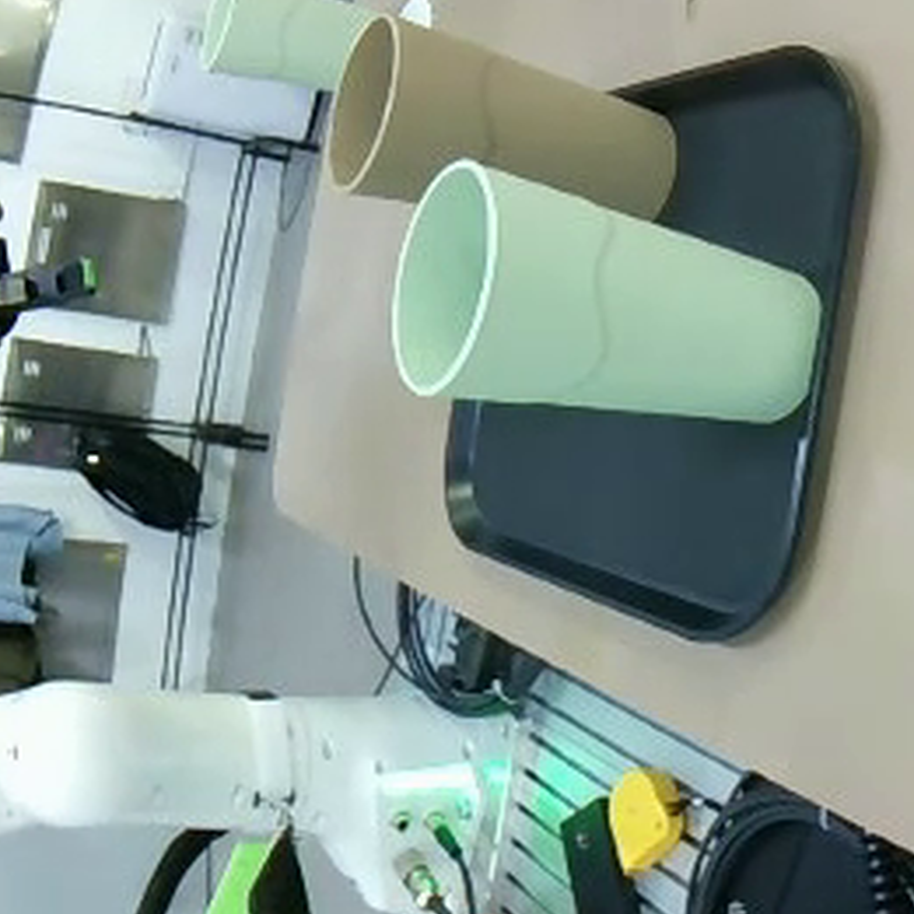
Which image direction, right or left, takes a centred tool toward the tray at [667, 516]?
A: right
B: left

A

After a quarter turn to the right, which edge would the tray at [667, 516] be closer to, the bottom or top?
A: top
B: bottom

B

